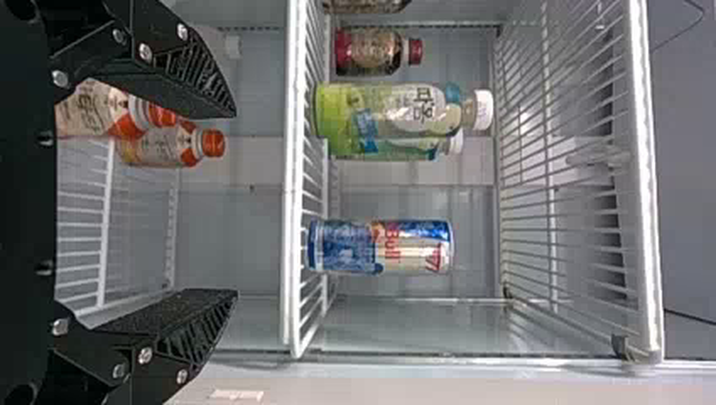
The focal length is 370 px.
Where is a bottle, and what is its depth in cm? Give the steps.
Position in the image: (174, 147)
Edge pixels: (117, 144), (225, 144)
Size in the image = 225 − 117 = 108 px
Real size ≈ 13.6 cm
Distance from the camera = focal length × real size ÷ size in the image = 370 × 13.6 ÷ 108 = 46.6 cm
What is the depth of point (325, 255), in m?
0.331
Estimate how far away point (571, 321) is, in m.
0.398
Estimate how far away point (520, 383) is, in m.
0.268
